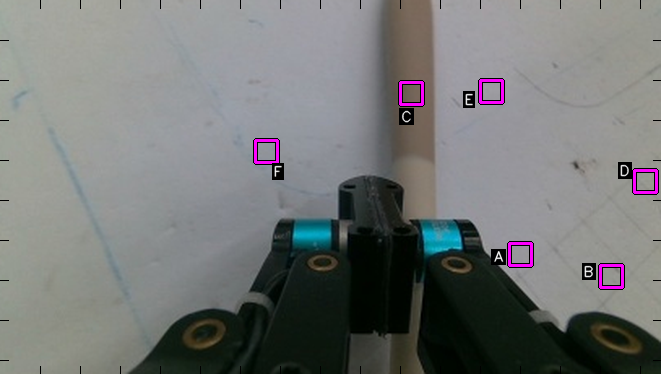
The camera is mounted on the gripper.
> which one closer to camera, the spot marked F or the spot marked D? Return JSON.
{"value": "spot marked F"}
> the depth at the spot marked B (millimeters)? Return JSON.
{"value_mm": 125}
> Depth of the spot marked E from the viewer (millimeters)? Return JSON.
{"value_mm": 159}
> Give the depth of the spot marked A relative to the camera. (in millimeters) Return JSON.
{"value_mm": 124}
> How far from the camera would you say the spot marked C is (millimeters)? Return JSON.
{"value_mm": 144}
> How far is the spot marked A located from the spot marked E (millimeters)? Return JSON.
{"value_mm": 76}
